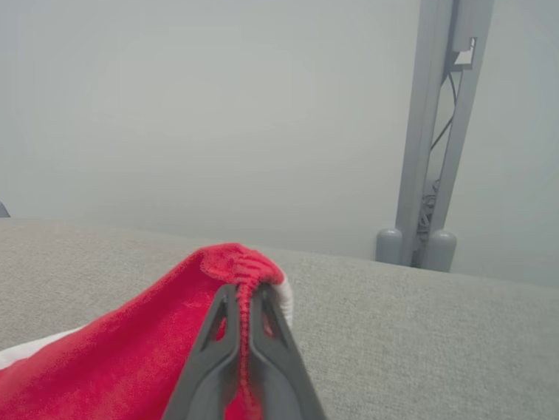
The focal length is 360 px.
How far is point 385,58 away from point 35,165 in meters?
0.73

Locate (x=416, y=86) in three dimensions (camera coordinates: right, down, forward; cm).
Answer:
(17.1, -15.3, 50.3)

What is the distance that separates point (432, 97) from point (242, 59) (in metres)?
0.26

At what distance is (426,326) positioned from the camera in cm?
25.7

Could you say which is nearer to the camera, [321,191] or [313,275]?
[313,275]

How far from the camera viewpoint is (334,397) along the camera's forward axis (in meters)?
0.20

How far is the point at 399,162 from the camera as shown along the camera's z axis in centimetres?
55.7

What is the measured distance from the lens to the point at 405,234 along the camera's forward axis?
0.61 metres

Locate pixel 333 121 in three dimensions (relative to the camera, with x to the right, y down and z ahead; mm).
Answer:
(74, -123, 551)

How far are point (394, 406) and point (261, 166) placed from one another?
1.535 ft

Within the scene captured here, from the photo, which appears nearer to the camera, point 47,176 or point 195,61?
point 195,61

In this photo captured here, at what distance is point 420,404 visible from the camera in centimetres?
20.0

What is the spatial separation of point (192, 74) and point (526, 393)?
555 millimetres

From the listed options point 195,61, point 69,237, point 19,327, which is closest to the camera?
point 19,327

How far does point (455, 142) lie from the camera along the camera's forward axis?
525 millimetres

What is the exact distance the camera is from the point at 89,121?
26.52 inches

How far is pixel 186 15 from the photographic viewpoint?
0.54 metres
